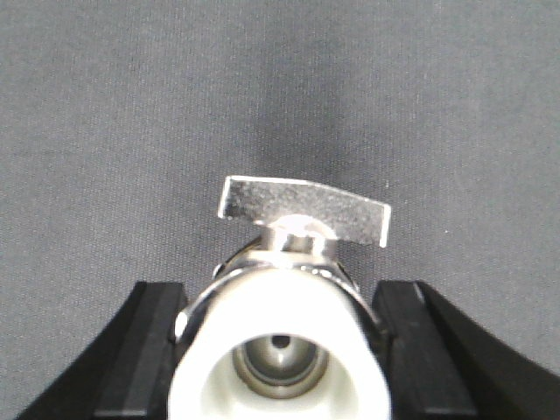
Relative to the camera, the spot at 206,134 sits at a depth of 298 millimetres.
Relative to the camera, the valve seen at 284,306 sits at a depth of 91 millimetres.
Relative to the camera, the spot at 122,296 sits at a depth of 280 millimetres.
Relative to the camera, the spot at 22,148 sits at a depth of 292 millimetres.
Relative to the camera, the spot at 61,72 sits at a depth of 300 millimetres.
